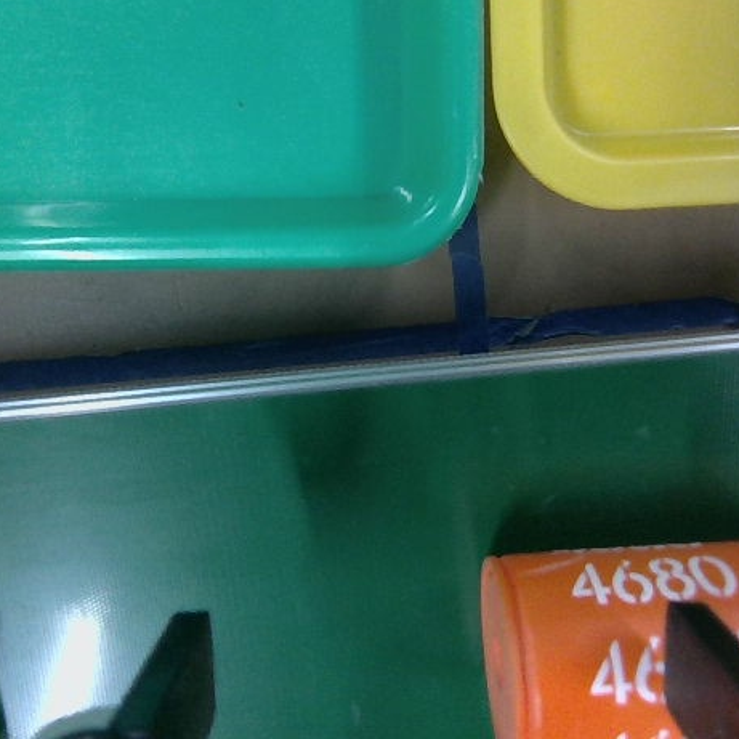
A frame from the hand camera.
**What does the arm have to do, in the gripper's frame, to bring its fingertips to the orange cylinder located at (573, 619)?
(A) 2.9 cm to the right, 0.3 cm up and 0.4 cm back (B) 2.9 cm to the left, 0.3 cm up and 0.4 cm back**
A

